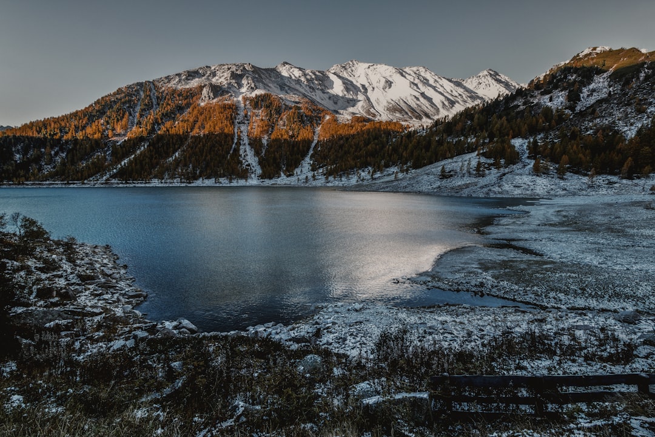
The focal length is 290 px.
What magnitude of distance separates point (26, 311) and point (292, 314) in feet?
40.2

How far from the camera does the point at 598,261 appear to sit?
2281 cm

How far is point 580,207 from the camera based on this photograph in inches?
2226

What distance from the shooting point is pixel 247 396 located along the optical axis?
8086 mm

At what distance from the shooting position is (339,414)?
7137mm

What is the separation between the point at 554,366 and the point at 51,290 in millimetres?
23607

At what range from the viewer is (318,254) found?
28.2 m

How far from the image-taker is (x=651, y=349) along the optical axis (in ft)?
34.1

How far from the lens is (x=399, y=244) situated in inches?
1272

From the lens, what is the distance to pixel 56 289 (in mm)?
16500

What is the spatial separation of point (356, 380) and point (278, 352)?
11.5ft

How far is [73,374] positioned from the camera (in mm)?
8945

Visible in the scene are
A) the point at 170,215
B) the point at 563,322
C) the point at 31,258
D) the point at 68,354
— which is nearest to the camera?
the point at 68,354

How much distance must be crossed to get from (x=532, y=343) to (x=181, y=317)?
16298 millimetres

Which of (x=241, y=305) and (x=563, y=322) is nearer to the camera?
(x=563, y=322)

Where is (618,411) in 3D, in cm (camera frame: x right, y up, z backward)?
(613, -407, -622)

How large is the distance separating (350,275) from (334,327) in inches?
354

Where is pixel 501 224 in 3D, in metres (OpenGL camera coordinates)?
(25.09, -0.92, -42.59)

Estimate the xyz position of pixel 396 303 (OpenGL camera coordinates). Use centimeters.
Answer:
(408, -505, -1747)

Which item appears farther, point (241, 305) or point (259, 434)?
point (241, 305)

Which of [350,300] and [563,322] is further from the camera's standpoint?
[350,300]

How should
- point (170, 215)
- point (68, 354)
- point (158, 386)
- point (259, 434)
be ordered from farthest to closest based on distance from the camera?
point (170, 215), point (68, 354), point (158, 386), point (259, 434)

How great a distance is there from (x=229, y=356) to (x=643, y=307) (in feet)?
67.3
